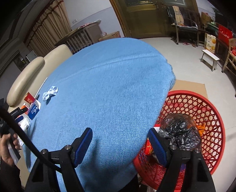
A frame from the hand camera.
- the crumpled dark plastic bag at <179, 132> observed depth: 14 cm.
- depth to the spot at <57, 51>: 67 cm.
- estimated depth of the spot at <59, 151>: 6 cm.
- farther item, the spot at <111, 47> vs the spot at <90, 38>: The spot at <90, 38>.
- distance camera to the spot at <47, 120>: 24 cm.
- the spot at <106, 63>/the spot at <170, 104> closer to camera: The spot at <170, 104>.
